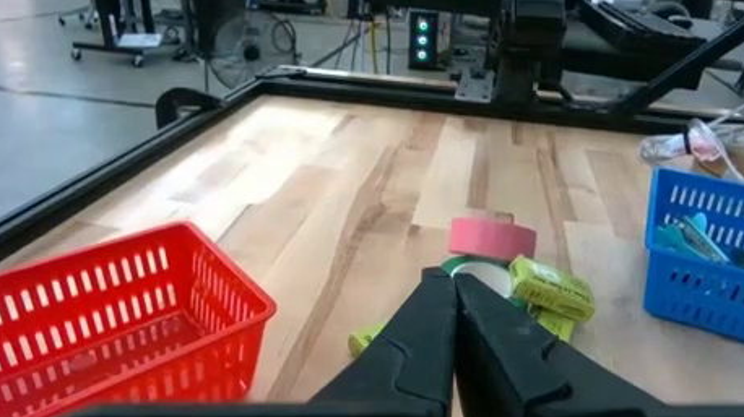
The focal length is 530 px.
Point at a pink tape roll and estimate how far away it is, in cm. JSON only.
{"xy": [491, 239], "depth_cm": 32.4}
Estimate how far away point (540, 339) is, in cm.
7.4
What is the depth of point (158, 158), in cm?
54.0
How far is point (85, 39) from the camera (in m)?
3.789
